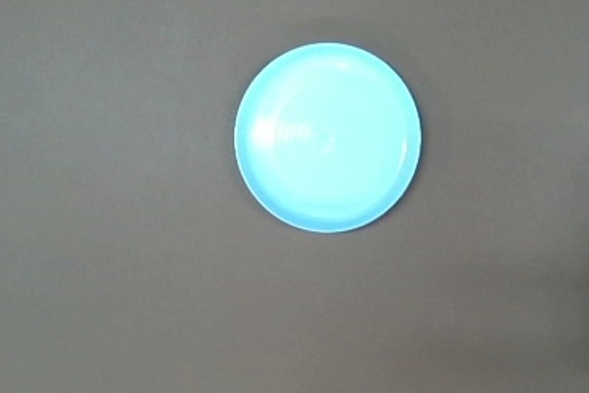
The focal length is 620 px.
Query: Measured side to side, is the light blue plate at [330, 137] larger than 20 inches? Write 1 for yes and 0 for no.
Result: 0
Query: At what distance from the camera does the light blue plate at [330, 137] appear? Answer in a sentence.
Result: Along the camera's viewing axis, the light blue plate at [330, 137] is 24.4 inches out.
